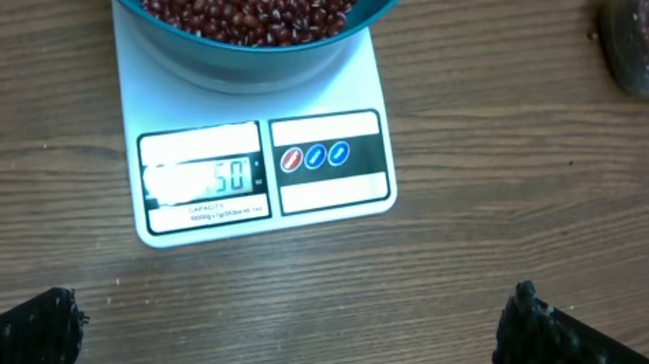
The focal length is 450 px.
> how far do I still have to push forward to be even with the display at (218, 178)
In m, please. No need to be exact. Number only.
0.15
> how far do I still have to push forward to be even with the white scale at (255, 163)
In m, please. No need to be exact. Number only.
0.16
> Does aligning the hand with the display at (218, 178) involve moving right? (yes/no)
No.
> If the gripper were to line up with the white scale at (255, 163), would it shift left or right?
left
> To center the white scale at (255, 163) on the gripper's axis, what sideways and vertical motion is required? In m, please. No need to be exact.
left by 0.02, down by 0.04
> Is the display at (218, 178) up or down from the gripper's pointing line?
down
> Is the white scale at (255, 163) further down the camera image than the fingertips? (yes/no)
No.
